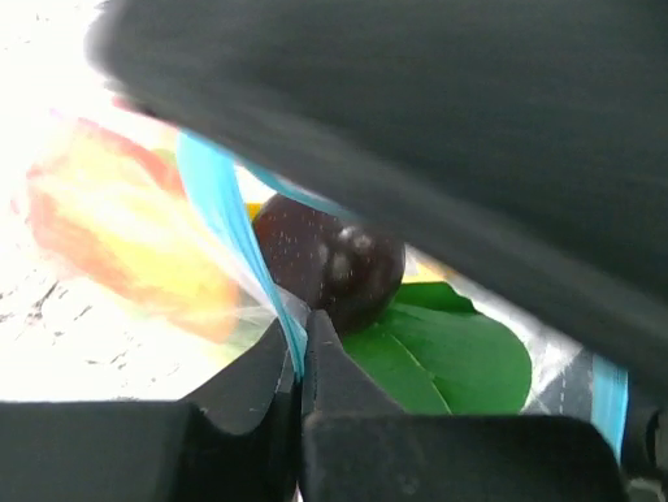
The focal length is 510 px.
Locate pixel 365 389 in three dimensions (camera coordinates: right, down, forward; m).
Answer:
(0.005, 0.023, 0.086)

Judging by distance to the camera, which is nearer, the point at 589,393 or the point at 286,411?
the point at 286,411

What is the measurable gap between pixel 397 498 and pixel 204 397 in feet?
0.186

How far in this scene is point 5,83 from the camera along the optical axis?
0.387m

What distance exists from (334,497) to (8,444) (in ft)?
0.069

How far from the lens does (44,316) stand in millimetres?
356

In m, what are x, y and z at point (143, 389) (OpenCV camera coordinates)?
(-0.138, 0.100, 0.363)

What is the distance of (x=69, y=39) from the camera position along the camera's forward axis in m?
0.410

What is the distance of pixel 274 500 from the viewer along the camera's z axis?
6.6cm

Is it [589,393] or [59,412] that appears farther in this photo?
[589,393]

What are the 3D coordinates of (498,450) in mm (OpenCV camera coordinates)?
(10, 13, 32)

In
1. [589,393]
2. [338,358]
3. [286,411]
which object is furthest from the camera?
[589,393]

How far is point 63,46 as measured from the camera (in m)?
0.407

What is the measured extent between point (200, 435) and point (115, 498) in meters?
0.011

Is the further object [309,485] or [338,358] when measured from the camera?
[338,358]

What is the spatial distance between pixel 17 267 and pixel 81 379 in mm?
93

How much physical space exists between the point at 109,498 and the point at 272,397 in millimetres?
53

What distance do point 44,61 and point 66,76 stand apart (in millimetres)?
20

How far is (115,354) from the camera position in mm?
363

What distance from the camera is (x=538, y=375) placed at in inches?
17.87

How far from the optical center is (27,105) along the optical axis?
1.273 feet

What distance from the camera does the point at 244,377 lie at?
9.1cm

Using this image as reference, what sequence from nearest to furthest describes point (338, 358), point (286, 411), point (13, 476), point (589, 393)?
1. point (13, 476)
2. point (286, 411)
3. point (338, 358)
4. point (589, 393)
